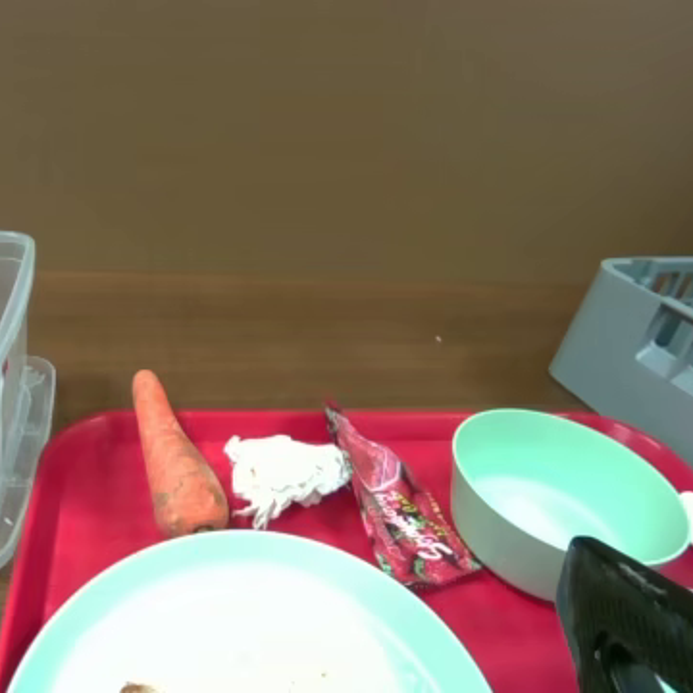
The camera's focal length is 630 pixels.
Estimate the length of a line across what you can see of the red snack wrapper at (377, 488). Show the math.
Actual size ≈ 12.0 cm
Edges: (325, 413), (443, 584)
Size in the image = √((443 - 325)² + (584 - 413)²) = 208 px
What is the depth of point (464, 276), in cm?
70.3
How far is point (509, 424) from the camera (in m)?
0.380
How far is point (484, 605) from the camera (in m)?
0.307
